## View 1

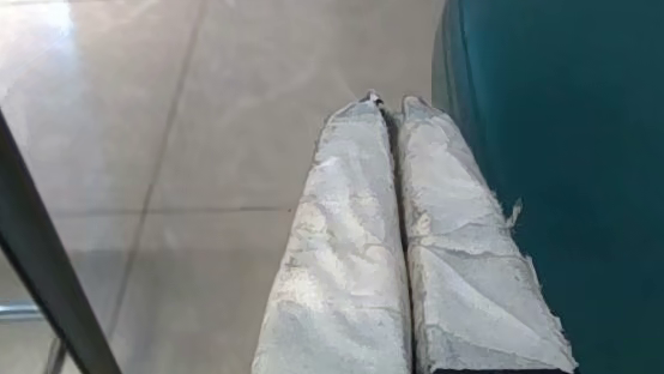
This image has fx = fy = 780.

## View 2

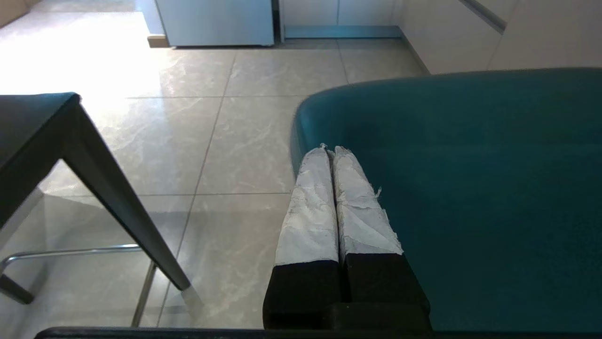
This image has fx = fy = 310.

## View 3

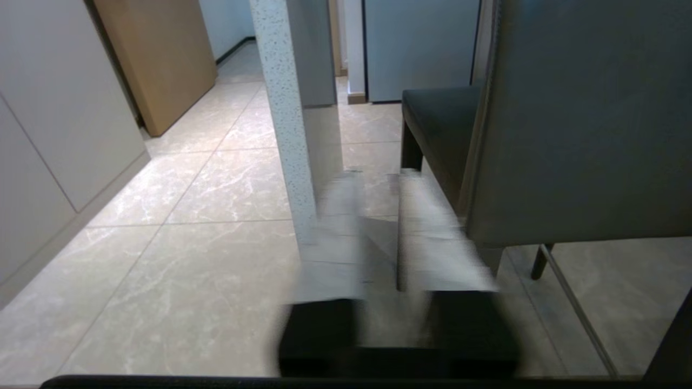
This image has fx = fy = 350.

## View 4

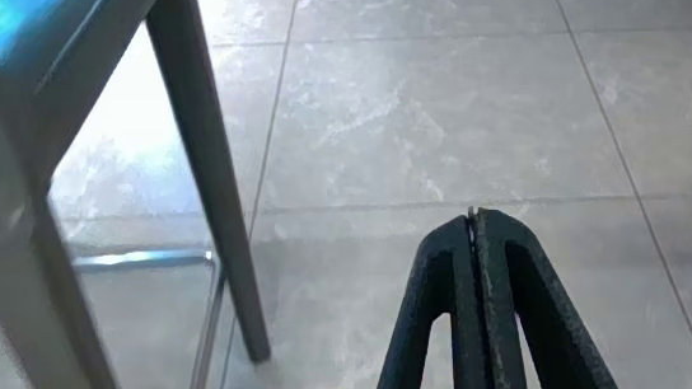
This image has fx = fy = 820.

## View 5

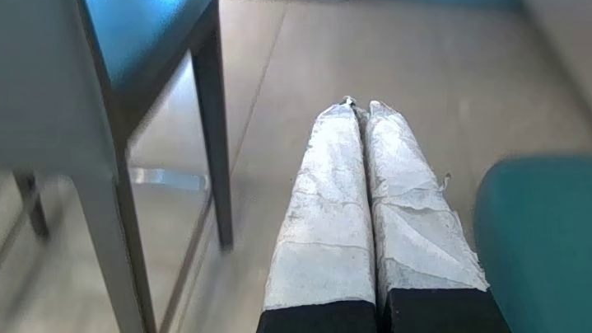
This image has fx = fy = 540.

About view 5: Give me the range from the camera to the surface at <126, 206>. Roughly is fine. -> Around 2 ft.
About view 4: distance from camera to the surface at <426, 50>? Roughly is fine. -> Around 6 ft.
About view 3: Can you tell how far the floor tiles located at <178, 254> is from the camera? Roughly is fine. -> Around 4 ft.
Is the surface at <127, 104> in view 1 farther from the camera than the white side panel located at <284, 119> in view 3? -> Yep.
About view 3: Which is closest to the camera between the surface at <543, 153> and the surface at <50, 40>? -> The surface at <543, 153>.
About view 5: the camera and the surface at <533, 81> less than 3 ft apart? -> Nope.
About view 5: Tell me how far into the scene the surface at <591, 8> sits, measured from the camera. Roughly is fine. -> Around 5 ft.
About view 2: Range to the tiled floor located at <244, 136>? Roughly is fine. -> Around 4 ft.
